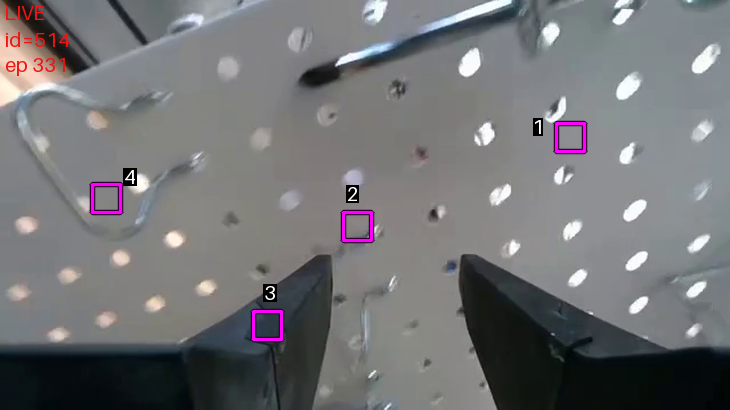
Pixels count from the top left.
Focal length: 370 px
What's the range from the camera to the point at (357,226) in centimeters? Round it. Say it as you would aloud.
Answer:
fifteen centimetres
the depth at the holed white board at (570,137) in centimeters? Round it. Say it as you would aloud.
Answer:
fourteen centimetres
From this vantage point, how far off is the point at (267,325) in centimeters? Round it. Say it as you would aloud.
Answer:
six centimetres
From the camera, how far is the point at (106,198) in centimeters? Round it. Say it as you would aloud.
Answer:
thirteen centimetres
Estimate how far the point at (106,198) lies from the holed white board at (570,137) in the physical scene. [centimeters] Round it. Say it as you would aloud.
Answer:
seventeen centimetres
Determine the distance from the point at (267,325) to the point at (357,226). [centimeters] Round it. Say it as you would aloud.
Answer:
eight centimetres
